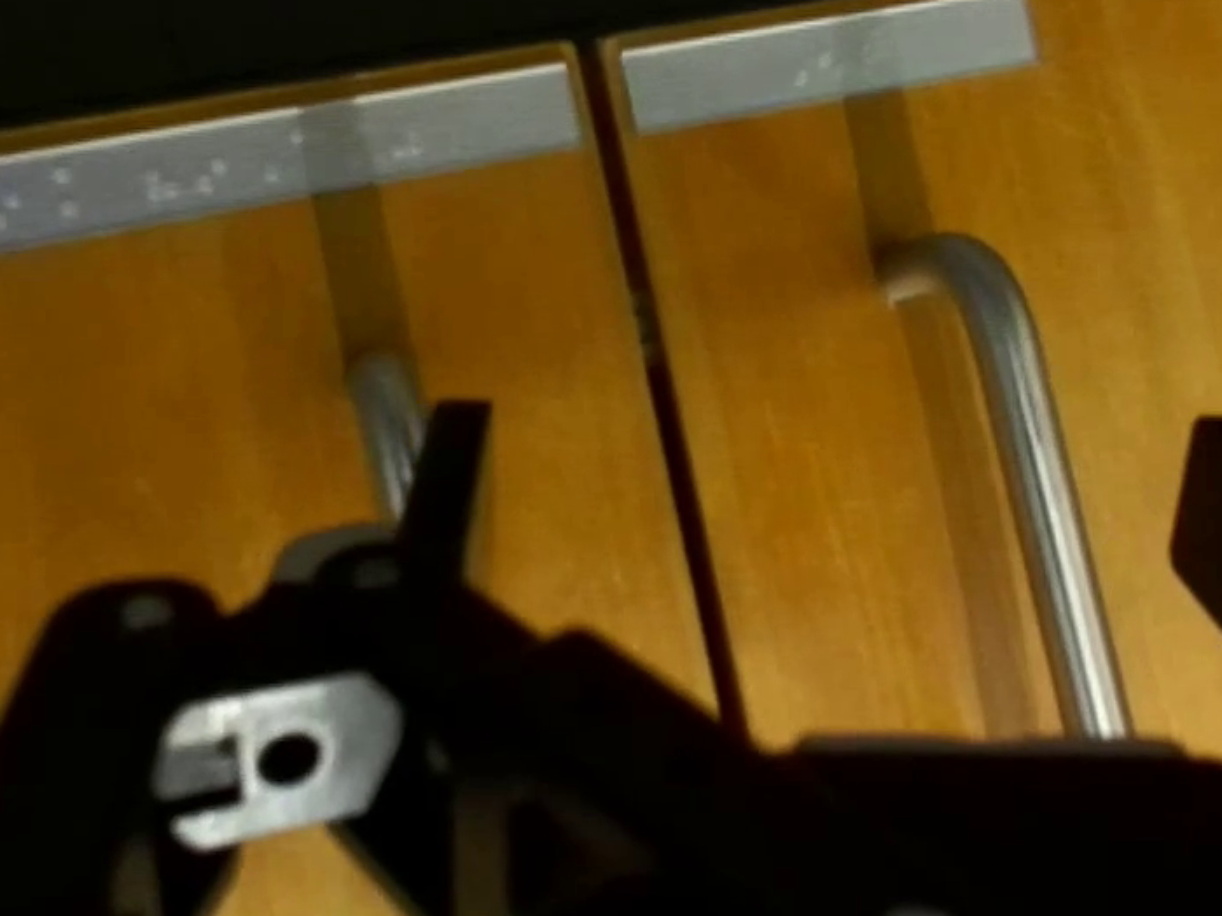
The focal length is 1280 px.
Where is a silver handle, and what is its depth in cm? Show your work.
Location: (943, 264)
Endpoints: (931, 237), (1129, 713)
Apparent size = √((1129 − 931)² + (713 − 237)²) = 516 px
Physical size ≈ 7.6 cm
Distance = focal length × physical size ÷ apparent size = 1280 × 7.6 ÷ 516 = 18.9 cm
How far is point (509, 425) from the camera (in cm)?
20.4
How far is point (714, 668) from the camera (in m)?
0.207
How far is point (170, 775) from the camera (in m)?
0.090
